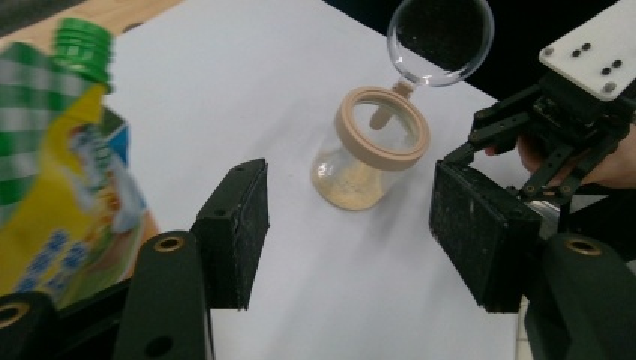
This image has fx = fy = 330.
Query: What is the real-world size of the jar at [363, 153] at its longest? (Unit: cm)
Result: roughly 11.8 centimeters
